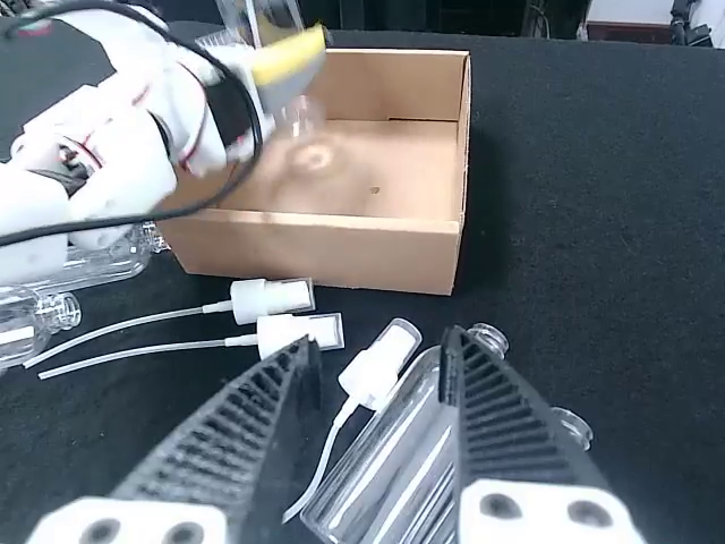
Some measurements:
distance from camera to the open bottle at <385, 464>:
8.2 inches
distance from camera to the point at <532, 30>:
54.3 inches
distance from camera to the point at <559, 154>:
12.6 inches
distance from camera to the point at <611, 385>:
9.3 inches
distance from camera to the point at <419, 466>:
8.2 inches
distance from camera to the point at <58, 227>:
7.1 inches
